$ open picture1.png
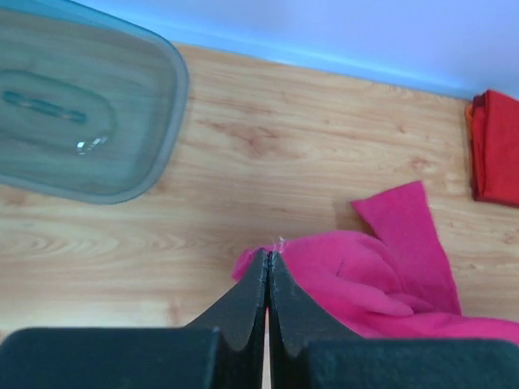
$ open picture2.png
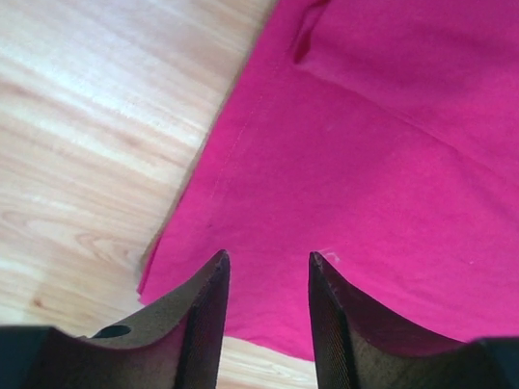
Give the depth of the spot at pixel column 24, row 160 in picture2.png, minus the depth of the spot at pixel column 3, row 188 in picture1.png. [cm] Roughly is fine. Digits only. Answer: -29
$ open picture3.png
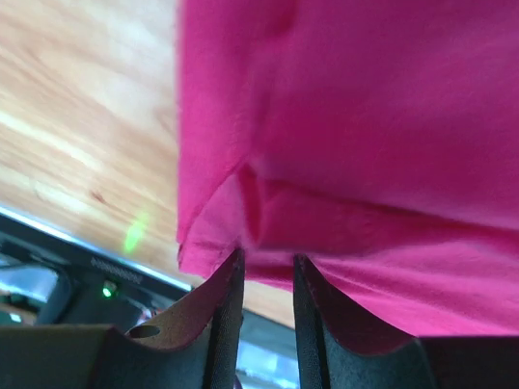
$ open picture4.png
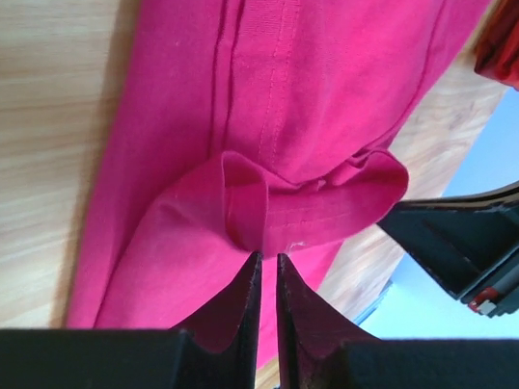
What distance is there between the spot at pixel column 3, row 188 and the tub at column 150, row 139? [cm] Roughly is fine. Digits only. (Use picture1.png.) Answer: 20
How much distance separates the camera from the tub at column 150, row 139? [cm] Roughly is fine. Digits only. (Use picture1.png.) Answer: 56
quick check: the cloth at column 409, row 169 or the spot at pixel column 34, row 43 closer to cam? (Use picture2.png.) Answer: spot at pixel column 34, row 43
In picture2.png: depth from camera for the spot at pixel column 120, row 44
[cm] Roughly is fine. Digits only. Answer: 18
